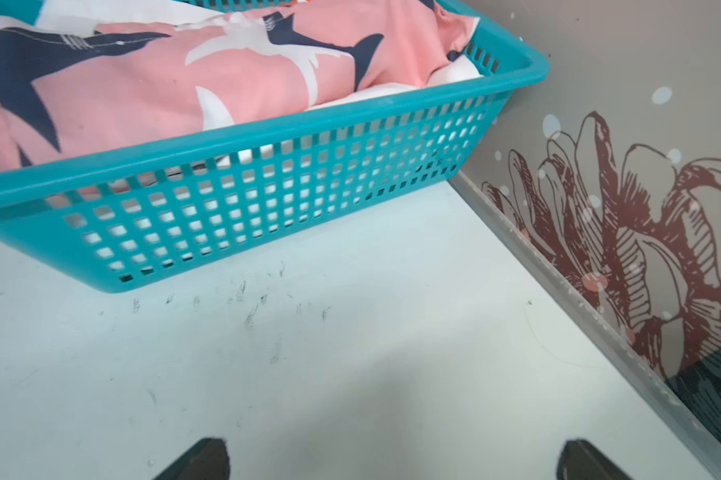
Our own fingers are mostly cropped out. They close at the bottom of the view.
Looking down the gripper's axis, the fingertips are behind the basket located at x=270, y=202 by fifteen centimetres.
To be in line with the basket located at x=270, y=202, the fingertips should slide eight centimetres to the left.
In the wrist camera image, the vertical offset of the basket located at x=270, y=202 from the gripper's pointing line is two centimetres up.
